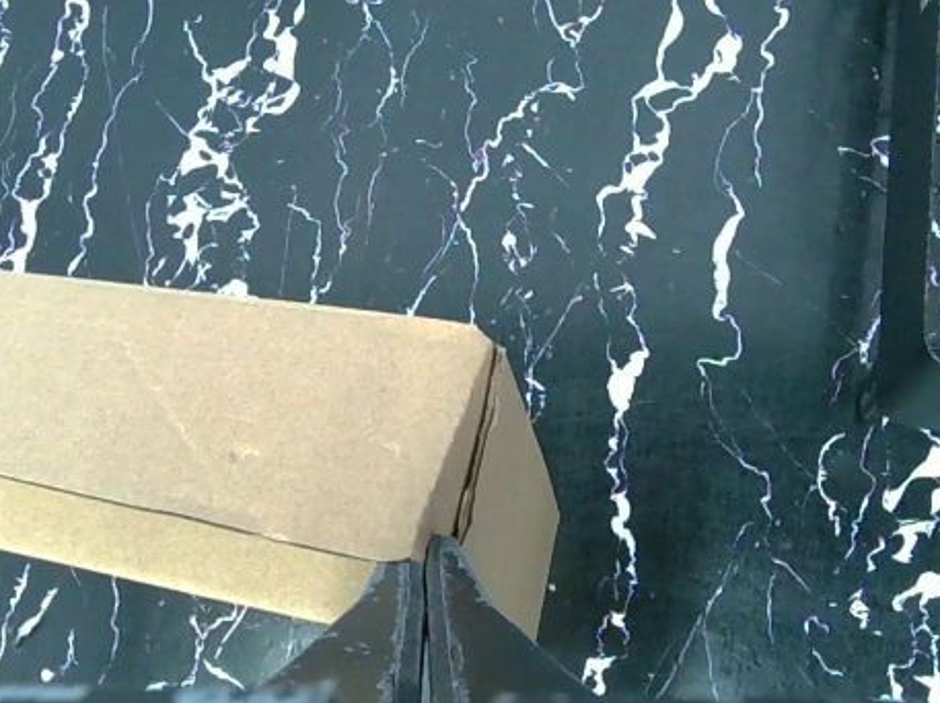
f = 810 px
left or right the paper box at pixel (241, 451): Left
